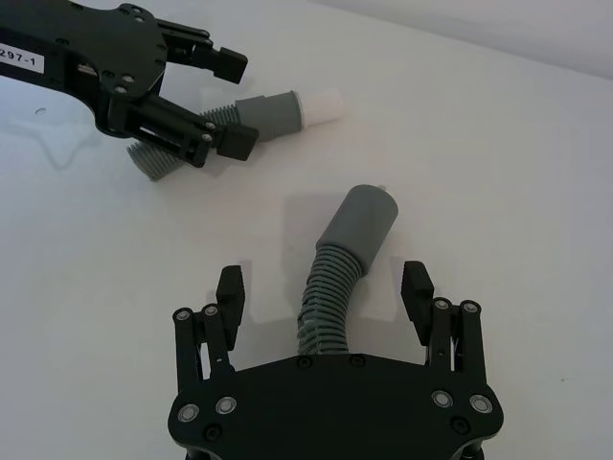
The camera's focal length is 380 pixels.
**Please determine how far apart the spot at (192, 371) and the cuff at (369, 219) are.**
98mm

**Estimate the distance from the camera to the spot at (262, 93).**
273mm

**What is the depth value of the cuff at (369, 219)?**
175mm

